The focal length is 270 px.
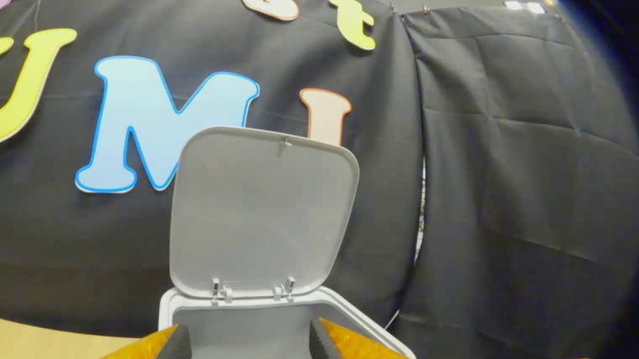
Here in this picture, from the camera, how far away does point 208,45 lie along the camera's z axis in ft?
1.65

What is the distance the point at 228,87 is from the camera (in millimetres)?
529

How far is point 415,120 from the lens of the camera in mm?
857

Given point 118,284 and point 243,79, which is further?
point 243,79

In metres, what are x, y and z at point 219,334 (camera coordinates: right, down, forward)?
(-0.106, 0.207, 0.248)

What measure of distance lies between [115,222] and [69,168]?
0.15 metres

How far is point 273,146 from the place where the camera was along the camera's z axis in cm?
25.2

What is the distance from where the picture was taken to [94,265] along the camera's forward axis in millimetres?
363

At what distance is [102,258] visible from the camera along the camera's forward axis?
14.75 inches

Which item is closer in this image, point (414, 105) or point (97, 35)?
point (97, 35)

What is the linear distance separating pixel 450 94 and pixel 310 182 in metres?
0.86

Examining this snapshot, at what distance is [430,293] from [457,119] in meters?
0.65

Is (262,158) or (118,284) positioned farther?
(118,284)

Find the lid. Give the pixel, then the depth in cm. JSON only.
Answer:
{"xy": [263, 210], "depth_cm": 25.9}

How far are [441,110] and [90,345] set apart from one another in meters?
1.27

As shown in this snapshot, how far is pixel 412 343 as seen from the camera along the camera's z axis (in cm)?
71.2

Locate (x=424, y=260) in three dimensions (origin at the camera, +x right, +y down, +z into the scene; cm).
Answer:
(35.3, 27.4, 78.4)

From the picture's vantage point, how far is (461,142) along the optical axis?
0.82 m
